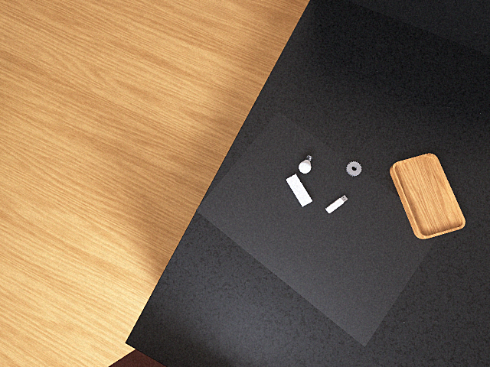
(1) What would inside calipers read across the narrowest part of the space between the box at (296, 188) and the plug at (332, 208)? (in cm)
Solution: 3.4 cm.
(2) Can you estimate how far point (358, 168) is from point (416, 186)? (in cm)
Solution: 13.2 cm.
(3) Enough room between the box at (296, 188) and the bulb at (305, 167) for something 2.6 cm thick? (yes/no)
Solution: No.
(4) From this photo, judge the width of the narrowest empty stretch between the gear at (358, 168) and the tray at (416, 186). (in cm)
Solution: 6.5 cm.
